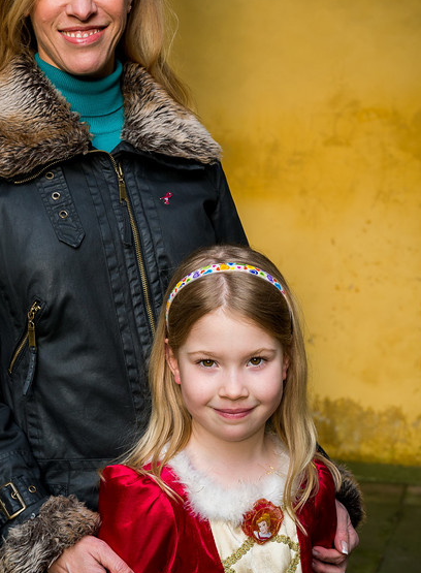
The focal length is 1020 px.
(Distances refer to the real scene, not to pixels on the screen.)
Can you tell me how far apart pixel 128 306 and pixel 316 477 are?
554mm

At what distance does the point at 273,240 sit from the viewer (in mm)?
5734

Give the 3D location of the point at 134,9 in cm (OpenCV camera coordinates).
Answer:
(-19, -70, 259)

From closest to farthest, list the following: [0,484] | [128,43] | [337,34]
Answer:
[0,484] → [128,43] → [337,34]

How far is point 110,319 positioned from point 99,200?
0.27m

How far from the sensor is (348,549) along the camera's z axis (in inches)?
91.0

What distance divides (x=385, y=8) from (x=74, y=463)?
3840mm

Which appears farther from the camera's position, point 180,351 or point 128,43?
point 128,43

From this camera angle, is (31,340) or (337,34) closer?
(31,340)

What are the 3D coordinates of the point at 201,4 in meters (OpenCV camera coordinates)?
(-0.05, -1.54, 5.59)

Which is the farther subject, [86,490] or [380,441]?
[380,441]

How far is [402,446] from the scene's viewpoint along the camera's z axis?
223 inches

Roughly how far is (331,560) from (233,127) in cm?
374

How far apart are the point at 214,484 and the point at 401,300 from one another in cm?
359

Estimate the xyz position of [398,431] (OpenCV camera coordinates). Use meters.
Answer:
(1.03, 0.79, 5.66)

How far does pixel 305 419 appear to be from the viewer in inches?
90.5

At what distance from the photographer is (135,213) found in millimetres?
2290

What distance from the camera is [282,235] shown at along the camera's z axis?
5.71 metres

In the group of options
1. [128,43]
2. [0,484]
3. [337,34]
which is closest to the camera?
[0,484]

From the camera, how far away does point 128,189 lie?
7.57 feet

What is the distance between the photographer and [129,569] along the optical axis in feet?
6.63

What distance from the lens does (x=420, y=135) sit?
5421mm

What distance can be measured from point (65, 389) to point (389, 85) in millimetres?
3702
